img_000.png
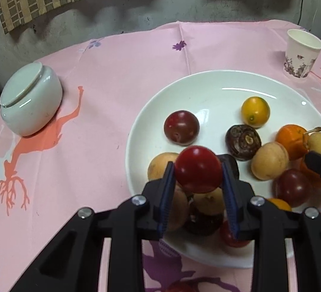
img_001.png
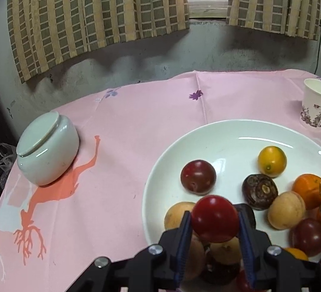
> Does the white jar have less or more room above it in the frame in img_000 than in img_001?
less
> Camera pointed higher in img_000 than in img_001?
no
